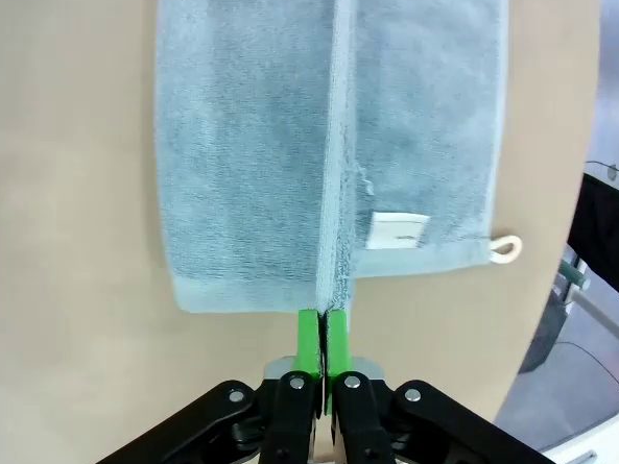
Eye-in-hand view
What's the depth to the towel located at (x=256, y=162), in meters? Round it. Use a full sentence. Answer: From the lens, the towel located at (x=256, y=162) is about 0.20 meters away.
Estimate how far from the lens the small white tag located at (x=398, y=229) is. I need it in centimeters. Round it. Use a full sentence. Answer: From the viewpoint of this photo, the small white tag located at (x=398, y=229) is 22 centimeters away.
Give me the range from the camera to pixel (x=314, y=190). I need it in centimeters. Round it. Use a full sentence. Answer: Along the camera's viewing axis, pixel (x=314, y=190) is 21 centimeters out.
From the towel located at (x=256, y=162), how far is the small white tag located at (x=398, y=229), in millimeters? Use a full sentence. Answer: The real-world distance between the towel located at (x=256, y=162) and the small white tag located at (x=398, y=229) is approximately 93 millimeters.
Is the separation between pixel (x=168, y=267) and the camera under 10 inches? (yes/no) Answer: yes
